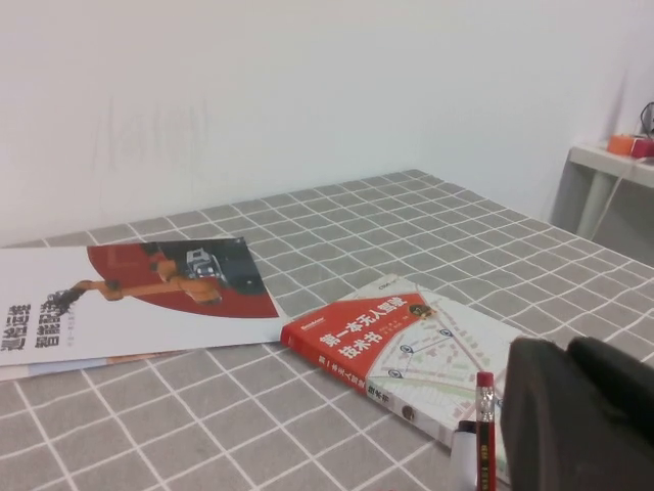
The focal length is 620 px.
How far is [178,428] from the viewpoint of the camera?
458 mm

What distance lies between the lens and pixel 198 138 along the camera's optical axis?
2.531 ft

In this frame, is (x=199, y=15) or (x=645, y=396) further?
(x=199, y=15)

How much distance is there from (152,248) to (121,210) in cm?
8.6

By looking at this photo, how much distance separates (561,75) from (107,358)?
98.7 centimetres

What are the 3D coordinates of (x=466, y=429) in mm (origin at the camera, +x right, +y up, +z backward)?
(66, -79, -281)

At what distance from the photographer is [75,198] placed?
71.3 centimetres

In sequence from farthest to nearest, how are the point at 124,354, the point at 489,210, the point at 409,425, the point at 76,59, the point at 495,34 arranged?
the point at 495,34, the point at 489,210, the point at 76,59, the point at 124,354, the point at 409,425

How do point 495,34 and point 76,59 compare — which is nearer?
point 76,59

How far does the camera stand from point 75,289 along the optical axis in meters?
0.611

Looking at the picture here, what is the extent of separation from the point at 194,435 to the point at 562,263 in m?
0.507

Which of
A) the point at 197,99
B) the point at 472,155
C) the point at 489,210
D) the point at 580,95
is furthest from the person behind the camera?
the point at 580,95

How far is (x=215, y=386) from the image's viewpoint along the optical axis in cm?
50.3

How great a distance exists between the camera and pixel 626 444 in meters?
0.077

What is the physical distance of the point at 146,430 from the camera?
45.4 cm

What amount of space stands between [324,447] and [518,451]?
1.190ft

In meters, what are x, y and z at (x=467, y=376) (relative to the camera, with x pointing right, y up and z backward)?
(0.122, -0.102, -0.515)

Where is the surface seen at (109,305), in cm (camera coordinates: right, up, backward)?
(-20.0, -4.9, -59.1)

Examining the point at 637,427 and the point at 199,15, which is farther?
the point at 199,15

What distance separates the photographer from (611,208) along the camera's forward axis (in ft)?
4.379

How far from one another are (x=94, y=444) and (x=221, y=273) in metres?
0.259

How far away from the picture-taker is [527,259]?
2.501ft

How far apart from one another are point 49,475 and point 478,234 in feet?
1.925
